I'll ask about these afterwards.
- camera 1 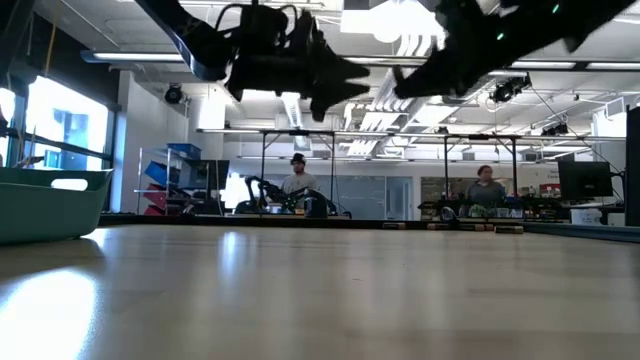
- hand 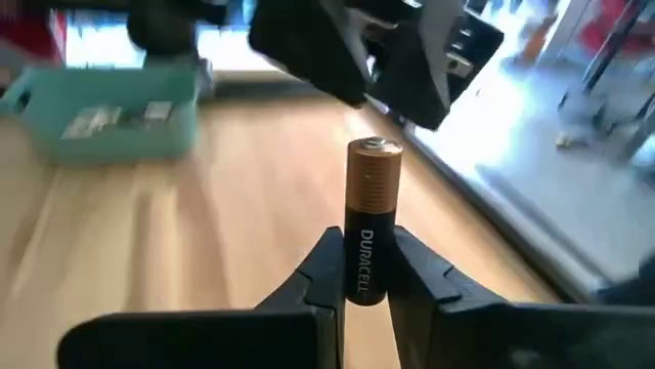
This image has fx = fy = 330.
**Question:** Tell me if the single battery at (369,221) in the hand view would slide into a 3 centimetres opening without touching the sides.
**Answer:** Yes.

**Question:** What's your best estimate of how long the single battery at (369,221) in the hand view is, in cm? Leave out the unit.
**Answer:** 4.9

